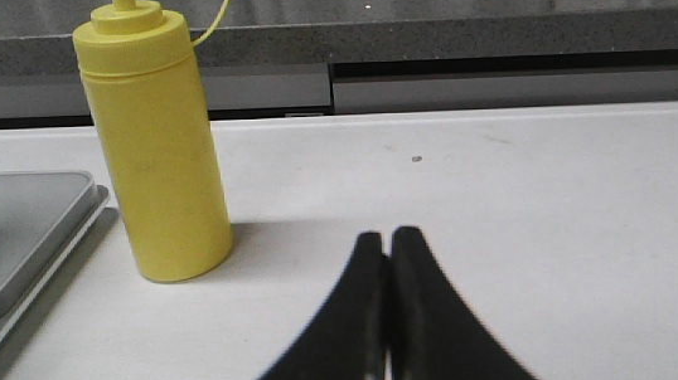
Measured from the fingertips, the bottle at (141, 81) is 263mm away.
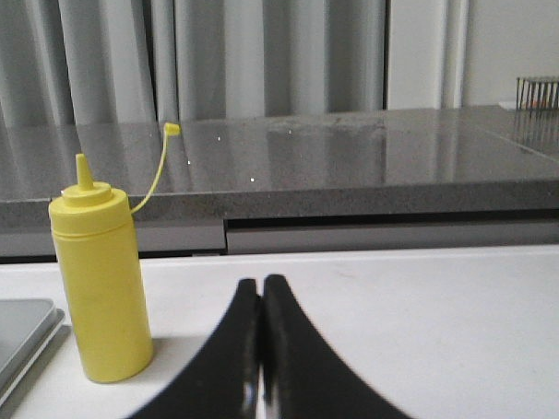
Measured from the fingertips, the bottle at (94, 237) is 271mm away.
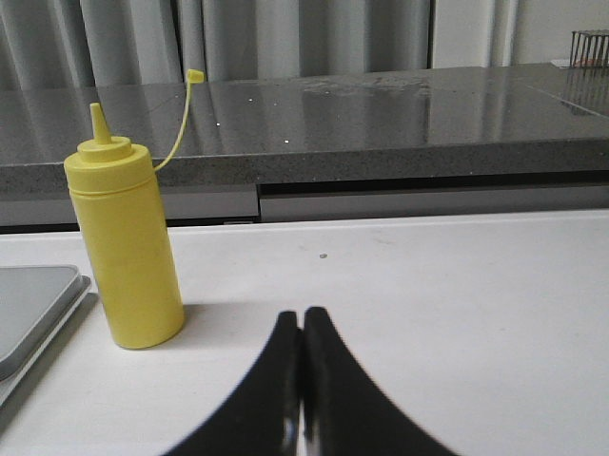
Measured from the fingertips, the bottle at (115, 195) is 264mm away.
